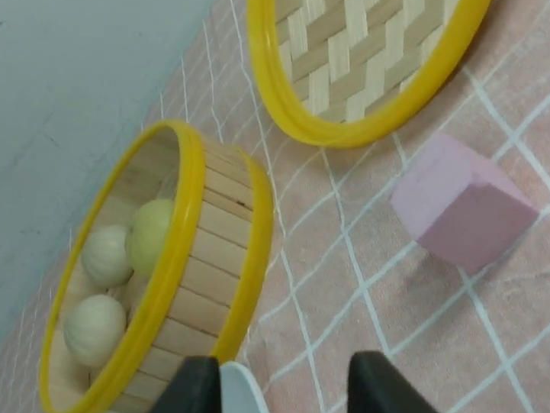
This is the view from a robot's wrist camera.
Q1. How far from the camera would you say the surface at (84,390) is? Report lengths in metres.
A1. 0.505 metres

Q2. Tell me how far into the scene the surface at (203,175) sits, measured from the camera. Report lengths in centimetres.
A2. 43.8 centimetres

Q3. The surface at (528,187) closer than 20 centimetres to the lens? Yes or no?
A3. no

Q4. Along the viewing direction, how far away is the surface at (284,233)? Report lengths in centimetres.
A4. 43.0 centimetres

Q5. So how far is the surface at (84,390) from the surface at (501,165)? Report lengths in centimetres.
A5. 35.2 centimetres

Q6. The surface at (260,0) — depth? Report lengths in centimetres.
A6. 50.0 centimetres

